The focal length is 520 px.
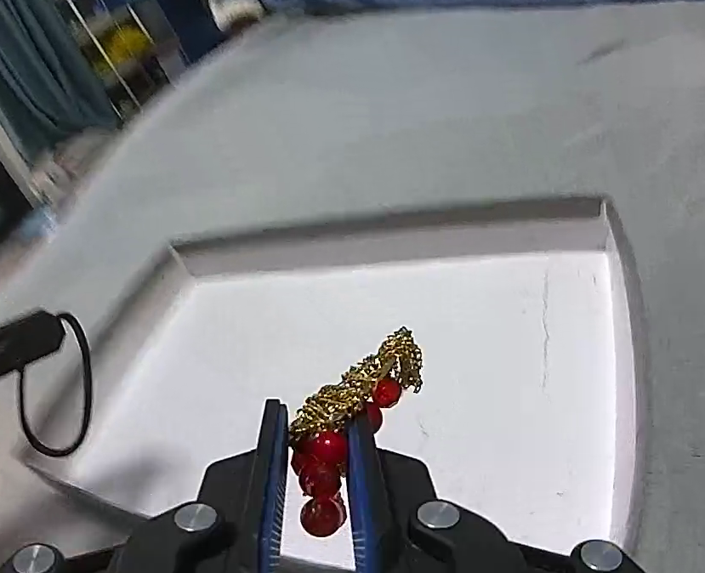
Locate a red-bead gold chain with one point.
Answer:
[356, 404]

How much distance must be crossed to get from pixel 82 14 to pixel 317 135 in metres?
1.936

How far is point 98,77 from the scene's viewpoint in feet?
6.227

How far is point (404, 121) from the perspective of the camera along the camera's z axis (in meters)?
0.464

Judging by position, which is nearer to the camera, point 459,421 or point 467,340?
point 459,421

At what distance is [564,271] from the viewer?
0.828 ft

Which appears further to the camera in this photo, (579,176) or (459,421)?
(579,176)

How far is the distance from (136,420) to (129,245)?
232 millimetres

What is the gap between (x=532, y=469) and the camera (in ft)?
0.609

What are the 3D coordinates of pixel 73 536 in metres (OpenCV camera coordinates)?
(-0.146, 0.134, 0.227)

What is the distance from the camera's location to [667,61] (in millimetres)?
403

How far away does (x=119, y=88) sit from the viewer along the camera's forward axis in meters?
1.975

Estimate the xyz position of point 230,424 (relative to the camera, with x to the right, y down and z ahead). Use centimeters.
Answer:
(-6.2, 7.1, 25.6)

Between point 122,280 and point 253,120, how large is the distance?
0.283 m

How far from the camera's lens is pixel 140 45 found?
199.1 cm

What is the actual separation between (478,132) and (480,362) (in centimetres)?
23.7

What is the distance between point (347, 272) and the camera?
12.40 inches
